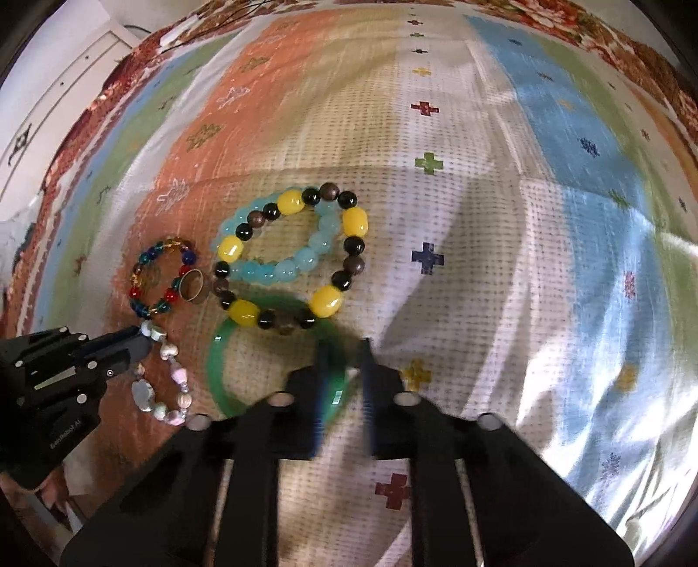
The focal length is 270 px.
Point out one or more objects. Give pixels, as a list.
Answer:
- white cabinet (53, 109)
- green bangle (218, 371)

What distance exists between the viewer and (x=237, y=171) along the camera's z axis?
165 millimetres

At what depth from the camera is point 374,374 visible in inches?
3.74

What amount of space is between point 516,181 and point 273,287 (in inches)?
5.94

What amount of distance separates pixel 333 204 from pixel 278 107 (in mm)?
125

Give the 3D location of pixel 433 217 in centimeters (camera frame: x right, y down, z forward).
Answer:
(4.4, -3.5, 13.0)

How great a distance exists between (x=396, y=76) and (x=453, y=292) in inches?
7.36

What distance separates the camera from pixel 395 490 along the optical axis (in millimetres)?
95

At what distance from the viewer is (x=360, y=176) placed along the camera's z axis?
0.144 meters

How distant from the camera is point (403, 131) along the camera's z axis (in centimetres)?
15.0

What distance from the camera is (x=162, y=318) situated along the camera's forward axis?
143 mm

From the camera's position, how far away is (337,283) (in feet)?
0.408

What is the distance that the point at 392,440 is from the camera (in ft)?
0.211

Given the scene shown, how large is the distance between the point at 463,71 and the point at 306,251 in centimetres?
21.8

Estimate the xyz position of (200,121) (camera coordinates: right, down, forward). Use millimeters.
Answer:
(-150, -167, 203)

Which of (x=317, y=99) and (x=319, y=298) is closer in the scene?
(x=319, y=298)

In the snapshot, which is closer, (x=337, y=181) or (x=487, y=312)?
(x=487, y=312)
